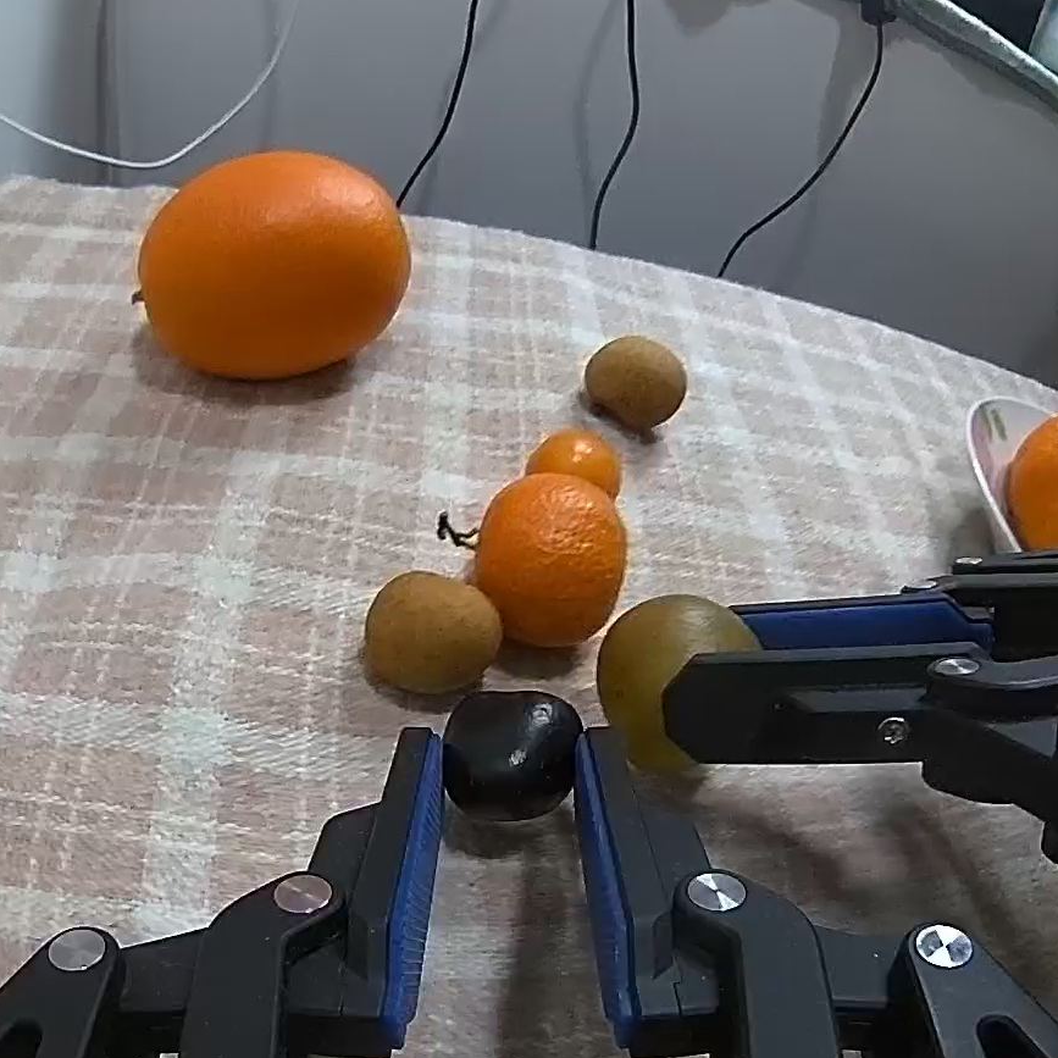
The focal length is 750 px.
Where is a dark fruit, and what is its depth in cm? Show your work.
Pixel: (507, 740)
Edge pixels: (512, 691), (512, 820)
Size in the image = 820 - 691 = 129 px
True size ≈ 2.2 cm
Depth = focal length · true size / size in the image = 750 · 2.2 / 129 = 12.8 cm
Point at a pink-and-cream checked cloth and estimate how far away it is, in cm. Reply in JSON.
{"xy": [5, 647], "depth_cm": 13.0}
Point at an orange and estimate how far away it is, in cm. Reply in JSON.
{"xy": [276, 261], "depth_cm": 16.9}
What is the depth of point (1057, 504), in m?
0.215
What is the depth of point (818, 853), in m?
0.146
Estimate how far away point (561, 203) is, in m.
0.469
